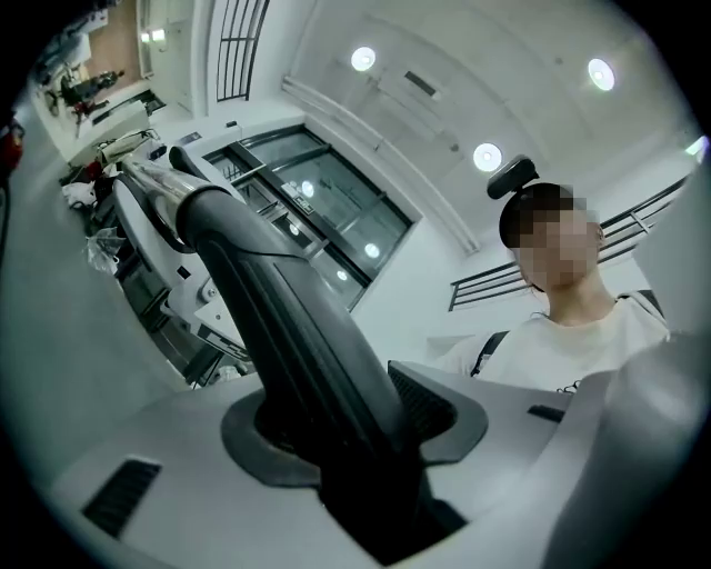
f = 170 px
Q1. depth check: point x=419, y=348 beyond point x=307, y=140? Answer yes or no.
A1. No.

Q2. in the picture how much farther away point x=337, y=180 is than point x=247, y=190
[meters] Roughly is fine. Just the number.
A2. 1.1

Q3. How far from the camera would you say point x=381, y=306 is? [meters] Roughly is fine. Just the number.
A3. 2.3

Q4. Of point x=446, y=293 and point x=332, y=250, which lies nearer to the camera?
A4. point x=332, y=250

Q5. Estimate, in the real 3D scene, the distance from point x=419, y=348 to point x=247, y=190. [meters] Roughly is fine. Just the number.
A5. 3.7

